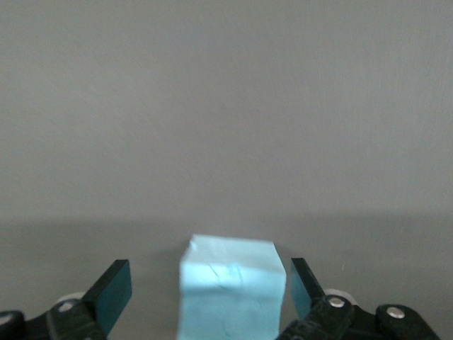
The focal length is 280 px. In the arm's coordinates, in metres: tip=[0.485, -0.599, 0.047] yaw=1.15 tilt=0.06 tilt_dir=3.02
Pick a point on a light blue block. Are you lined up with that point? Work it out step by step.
Light blue block: pixel (231, 278)
Spot straight below the gripper: (211, 274)
Offset right in the image ~ 0.013 m
Offset up in the image ~ -0.002 m
Image right, in the arm's axes = (cos(yaw), sin(yaw)) = (cos(1.15), sin(1.15)) = (0.408, 0.913)
Image up, in the arm's axes = (-sin(yaw), cos(yaw)) = (-0.913, 0.408)
Move = offset right * image right + offset up * image up = 0.013 * (0.408, 0.913) + (-0.002) * (-0.913, 0.408) = (0.007, 0.011) m
Goal = tip + move = (0.485, -0.599) + (0.007, 0.011) = (0.492, -0.588) m
Length of the move = sqrt(0.007**2 + 0.011**2) = 0.013 m
Lined up (within 0.02 m)? 0.013 < 0.02, so yes
